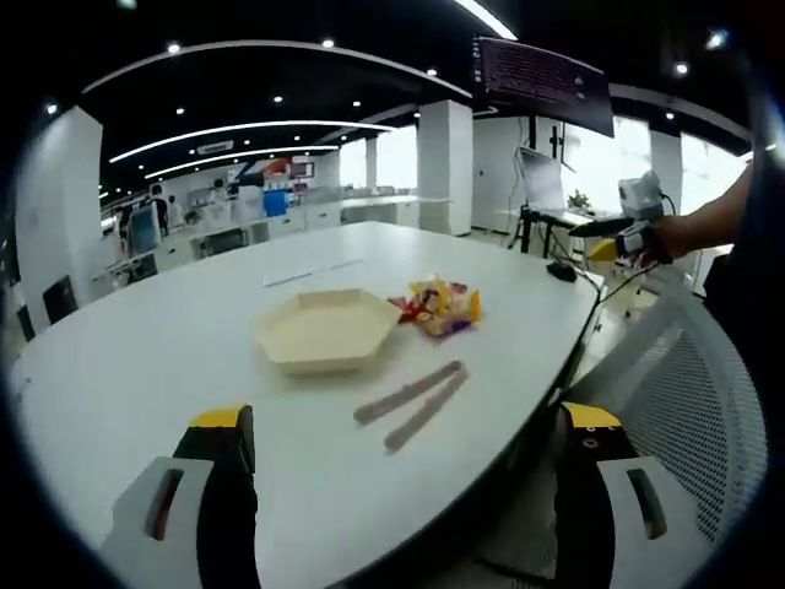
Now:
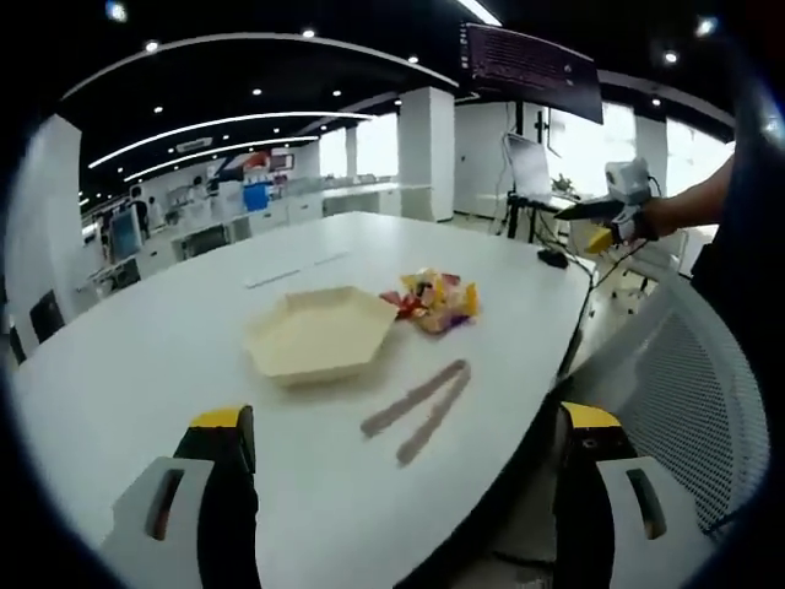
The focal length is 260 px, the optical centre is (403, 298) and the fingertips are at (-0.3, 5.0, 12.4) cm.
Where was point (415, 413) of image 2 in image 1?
[409, 405]
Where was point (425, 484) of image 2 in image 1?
[412, 472]
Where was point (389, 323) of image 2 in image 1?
[391, 323]
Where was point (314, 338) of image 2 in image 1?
[322, 333]
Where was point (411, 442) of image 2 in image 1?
[401, 431]
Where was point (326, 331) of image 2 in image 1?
[334, 329]
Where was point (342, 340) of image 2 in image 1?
[348, 337]
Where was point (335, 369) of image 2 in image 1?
[337, 360]
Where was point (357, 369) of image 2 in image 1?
[358, 363]
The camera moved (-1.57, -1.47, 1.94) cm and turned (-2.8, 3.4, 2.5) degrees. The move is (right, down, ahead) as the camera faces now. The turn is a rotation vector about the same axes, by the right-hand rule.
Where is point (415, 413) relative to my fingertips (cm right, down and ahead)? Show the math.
Match in image 1: (409, 405)
Lens distortion: small
With the camera's turn undone = (409, 405) rotated by (2.8, -3.4, -2.5) degrees = (398, 390)
Disparity in y = 390 − 413 = -23 px
Pixels from centre = 390 − 298 = 92 px
Depth = (focal length × move down − pixels from centre × move ahead) ÷ disparity = (260 × (-1.47) − 92 × 1.94) ÷ (-23) = (-382.2 − 178.48) ÷ (-23) = -560.68 ÷ (-23) = 24.4 cm
Right of the camera ≈ 1.2 cm
Down from the camera ≈ 11.5 cm
Offset = (right, down, depth) − fingertips = (1.2, 11.5, 24.4) − (-0.3, 5.0, 12.4) = (1.5, 6.5, 12.0) cm
Between the fingers? no
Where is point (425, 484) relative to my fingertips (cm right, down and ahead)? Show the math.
Match in image 1: (412, 472)
Lens distortion: too large to triangulate
Depth ≈ 17.5 cm
Right of the camera ≈ 1.8 cm
Down from the camera ≈ 15.4 cm
Offset = (right, down, depth) − fingertips = (1.8, 15.4, 17.5) − (-0.3, 5.0, 12.4) = (2.1, 10.4, 5.1) cm
Between the fingers? no
